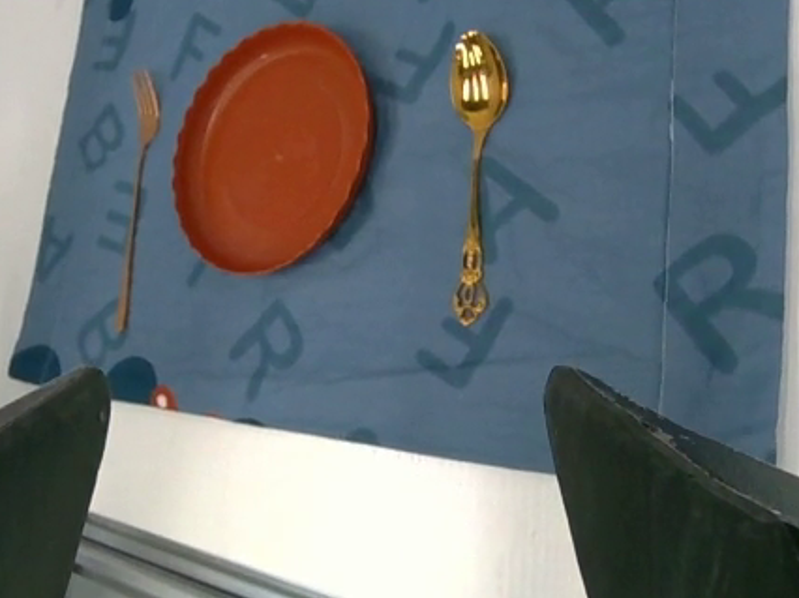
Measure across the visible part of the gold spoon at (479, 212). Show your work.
Real size ≈ 16.0 cm
Opposite edges: (479, 32), (479, 317)
Size in pixels = 317 − 32 = 285 px
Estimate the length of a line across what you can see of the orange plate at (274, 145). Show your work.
Real size ≈ 17.2 cm
Opposite edges: (272, 27), (272, 270)
Size in pixels = 270 − 27 = 243 px
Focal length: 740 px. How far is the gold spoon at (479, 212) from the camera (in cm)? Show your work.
Distance = focal length × real size / size in pixels = 740 × 16.0 / 285 = 41.5 cm
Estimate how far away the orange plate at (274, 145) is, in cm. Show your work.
Distance = focal length × real size / size in pixels = 740 × 17.2 / 243 = 52.4 cm
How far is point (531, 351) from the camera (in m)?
0.38
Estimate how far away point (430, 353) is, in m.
0.41
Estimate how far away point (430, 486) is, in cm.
40.1
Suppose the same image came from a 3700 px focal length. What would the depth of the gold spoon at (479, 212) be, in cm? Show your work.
Distance = focal length × real size / size in pixels = 3700 × 16.0 / 285 = 207.7 cm
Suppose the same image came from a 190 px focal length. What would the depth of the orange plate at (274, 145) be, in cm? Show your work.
Distance = focal length × real size / size in pixels = 190 × 17.2 / 243 = 13.4 cm
